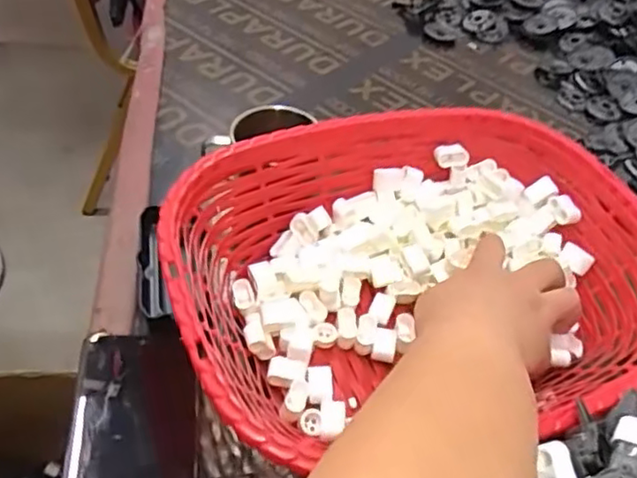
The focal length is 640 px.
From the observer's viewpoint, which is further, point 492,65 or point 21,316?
point 21,316

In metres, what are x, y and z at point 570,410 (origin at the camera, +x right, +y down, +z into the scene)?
(0.141, 0.096, 0.356)

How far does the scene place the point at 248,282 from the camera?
1.557 feet

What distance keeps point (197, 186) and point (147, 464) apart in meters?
0.183

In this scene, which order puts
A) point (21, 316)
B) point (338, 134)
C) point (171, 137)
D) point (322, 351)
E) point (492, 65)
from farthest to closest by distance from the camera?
1. point (21, 316)
2. point (492, 65)
3. point (171, 137)
4. point (338, 134)
5. point (322, 351)

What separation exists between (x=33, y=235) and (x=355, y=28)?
91.0 centimetres

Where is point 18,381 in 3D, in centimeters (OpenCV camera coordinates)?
(-29.9, 14.2, 64.2)

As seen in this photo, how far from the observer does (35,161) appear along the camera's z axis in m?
1.574

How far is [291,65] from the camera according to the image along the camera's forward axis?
729mm

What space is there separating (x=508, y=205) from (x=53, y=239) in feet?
3.722

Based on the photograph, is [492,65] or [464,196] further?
[492,65]

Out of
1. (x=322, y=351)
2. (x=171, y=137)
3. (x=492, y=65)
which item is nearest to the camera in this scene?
(x=322, y=351)

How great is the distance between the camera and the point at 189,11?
787 millimetres

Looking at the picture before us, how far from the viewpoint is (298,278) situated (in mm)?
470

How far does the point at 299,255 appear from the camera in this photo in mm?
489

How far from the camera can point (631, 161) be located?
650mm

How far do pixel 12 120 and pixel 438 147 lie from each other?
1.347 metres

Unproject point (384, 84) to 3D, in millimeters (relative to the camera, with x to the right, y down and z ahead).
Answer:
(74, -171, 723)

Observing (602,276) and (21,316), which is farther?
(21,316)

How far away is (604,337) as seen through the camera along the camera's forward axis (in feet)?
1.550

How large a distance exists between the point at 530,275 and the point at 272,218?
0.640 ft

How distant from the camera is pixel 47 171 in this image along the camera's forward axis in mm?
1575

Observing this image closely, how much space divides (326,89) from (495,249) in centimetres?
31.2
